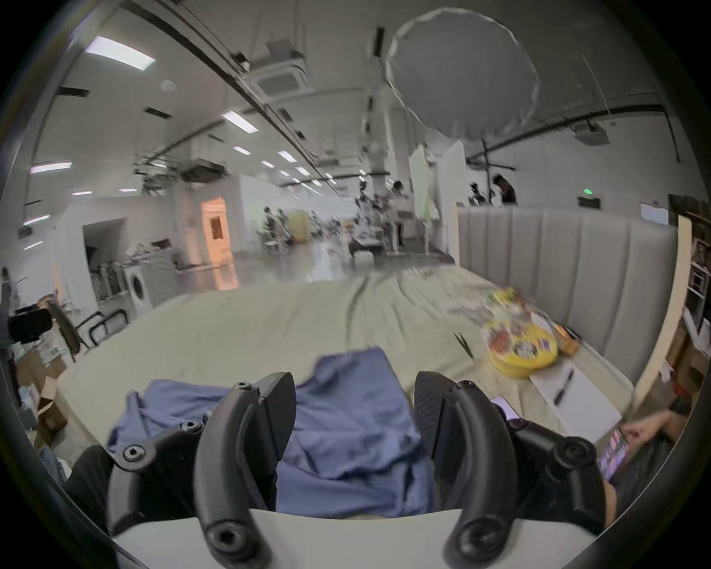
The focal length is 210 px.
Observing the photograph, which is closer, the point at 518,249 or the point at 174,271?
the point at 518,249

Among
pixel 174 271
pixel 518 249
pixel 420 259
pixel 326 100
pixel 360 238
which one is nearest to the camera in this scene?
pixel 518 249

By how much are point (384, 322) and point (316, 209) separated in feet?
23.423

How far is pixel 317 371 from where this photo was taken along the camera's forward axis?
444 mm

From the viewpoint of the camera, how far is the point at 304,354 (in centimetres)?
51.8

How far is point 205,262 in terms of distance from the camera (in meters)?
6.458

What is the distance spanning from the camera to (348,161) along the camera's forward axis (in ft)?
22.751

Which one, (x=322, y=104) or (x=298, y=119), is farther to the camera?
(x=298, y=119)

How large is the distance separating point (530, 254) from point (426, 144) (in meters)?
6.825

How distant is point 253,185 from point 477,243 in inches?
302.11

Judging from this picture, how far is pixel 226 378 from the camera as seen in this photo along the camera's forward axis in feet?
1.375

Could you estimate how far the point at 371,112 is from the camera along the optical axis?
552.8 cm

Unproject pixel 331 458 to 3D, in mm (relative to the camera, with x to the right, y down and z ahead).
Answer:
(-37, 265, 249)

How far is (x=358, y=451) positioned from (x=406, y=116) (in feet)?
23.594

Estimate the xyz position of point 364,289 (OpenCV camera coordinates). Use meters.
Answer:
(0.042, 0.020, 0.956)

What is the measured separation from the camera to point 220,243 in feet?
21.186

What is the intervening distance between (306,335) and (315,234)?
7030 mm

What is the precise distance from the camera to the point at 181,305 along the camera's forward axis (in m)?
0.970

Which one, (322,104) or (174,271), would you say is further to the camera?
(322,104)

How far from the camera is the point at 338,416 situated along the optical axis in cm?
32.5

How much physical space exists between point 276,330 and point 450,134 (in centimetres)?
139.0

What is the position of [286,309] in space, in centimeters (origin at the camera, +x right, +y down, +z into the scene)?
(-27.6, 9.8, 81.0)

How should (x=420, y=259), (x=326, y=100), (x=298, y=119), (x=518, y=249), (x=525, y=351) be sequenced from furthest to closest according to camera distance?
(x=298, y=119) > (x=326, y=100) > (x=420, y=259) > (x=518, y=249) > (x=525, y=351)
